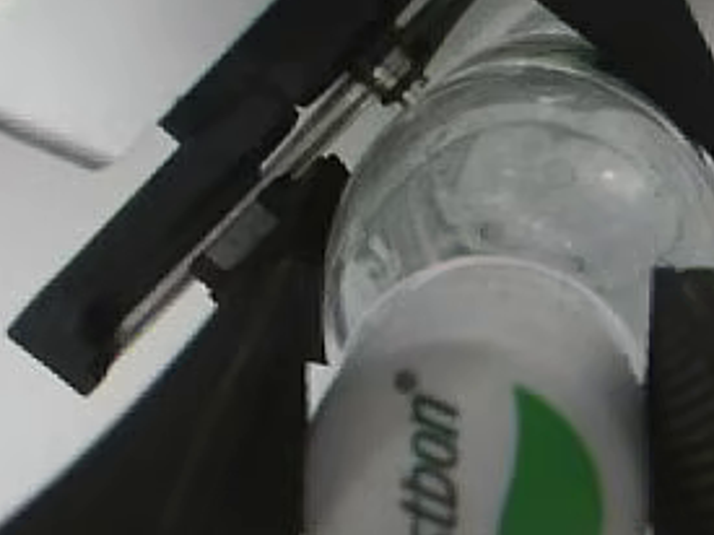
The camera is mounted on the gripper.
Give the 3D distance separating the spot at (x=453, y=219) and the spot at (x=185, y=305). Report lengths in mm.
In the real scene, the spot at (x=453, y=219) and the spot at (x=185, y=305) are separated by 149 mm, point to point.

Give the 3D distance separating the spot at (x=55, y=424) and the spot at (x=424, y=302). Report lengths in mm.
In the real scene, the spot at (x=55, y=424) and the spot at (x=424, y=302) are separated by 219 mm, point to point.

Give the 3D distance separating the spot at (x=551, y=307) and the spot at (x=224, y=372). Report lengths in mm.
In the real scene, the spot at (x=551, y=307) and the spot at (x=224, y=372) are separated by 29 mm, point to point.

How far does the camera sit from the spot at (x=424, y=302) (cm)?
The range from the camera to the spot at (x=424, y=302) is 11.2 cm.

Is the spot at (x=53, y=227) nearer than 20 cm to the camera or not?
no

